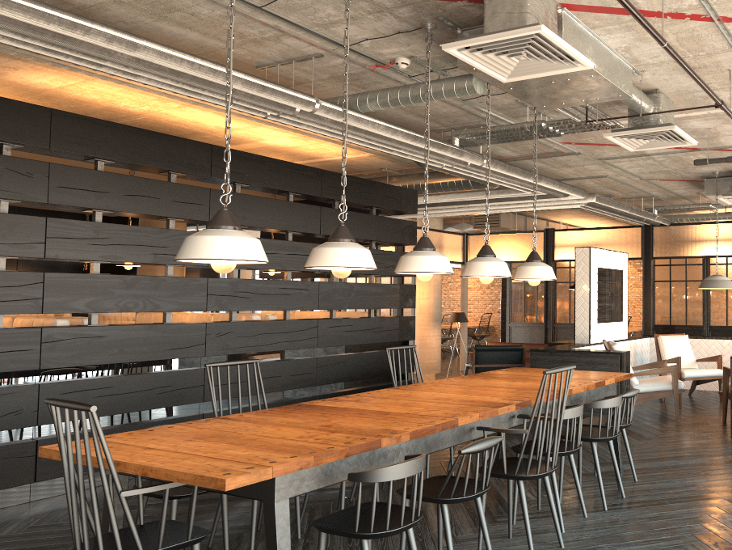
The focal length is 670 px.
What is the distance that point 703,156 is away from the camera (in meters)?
7.11

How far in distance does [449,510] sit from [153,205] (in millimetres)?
3440

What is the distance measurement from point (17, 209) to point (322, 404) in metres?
8.63

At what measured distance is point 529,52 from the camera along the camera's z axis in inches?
137

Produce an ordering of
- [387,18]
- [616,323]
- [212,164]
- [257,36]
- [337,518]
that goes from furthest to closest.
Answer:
[616,323], [212,164], [257,36], [387,18], [337,518]

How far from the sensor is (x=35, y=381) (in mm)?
5650

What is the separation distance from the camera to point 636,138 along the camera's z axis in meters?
5.12

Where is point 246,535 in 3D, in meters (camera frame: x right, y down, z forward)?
(-0.65, 1.54, 4.42)

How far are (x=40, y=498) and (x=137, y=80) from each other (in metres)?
3.02

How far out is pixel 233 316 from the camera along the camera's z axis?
6834 mm

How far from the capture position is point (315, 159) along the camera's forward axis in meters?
8.78

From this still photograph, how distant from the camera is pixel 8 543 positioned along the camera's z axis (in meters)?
4.71

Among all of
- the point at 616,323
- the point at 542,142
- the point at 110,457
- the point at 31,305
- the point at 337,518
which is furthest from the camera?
the point at 616,323

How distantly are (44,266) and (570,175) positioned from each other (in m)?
7.71

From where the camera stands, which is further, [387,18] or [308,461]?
[387,18]

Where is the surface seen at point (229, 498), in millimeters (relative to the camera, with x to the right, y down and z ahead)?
(-890, 1570, 5287)

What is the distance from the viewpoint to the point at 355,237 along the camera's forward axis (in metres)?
7.76

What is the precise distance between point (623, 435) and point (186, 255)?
3.43 metres

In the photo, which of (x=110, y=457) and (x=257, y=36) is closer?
(x=110, y=457)

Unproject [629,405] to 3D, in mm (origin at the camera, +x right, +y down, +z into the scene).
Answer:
(1979, 1025, 4896)

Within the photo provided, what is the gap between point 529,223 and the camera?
1305 cm

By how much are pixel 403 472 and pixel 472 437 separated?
0.90 meters

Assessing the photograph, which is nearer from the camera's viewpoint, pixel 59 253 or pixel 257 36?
pixel 257 36
